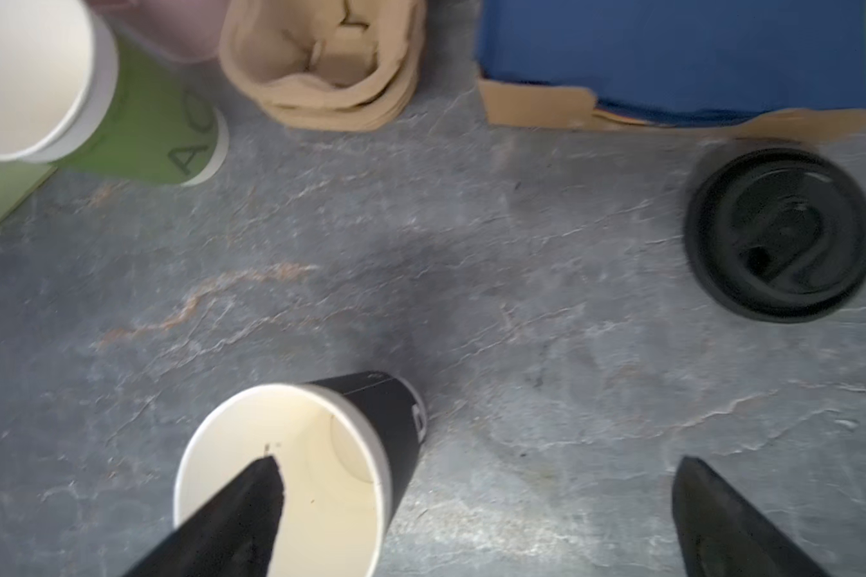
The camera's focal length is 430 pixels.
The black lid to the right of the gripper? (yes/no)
Yes
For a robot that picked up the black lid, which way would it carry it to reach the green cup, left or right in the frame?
Left
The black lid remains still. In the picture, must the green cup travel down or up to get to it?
Down
